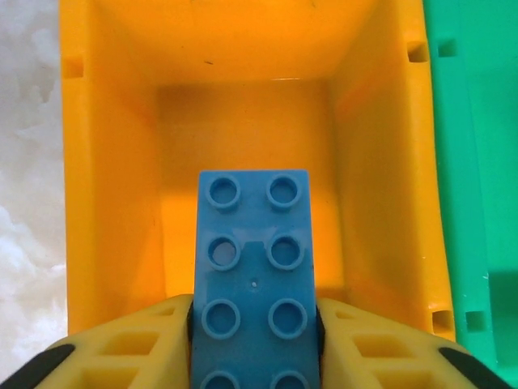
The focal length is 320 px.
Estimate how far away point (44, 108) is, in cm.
17.6
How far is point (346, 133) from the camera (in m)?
0.158
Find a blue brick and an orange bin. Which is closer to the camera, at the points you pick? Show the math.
Blue brick: at (255, 276), depth ≈ 8.1 cm
Orange bin: at (105, 203), depth ≈ 11.0 cm
Compare the depths: 8.1 < 11.0
Closer to the camera: blue brick
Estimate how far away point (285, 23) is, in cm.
12.7
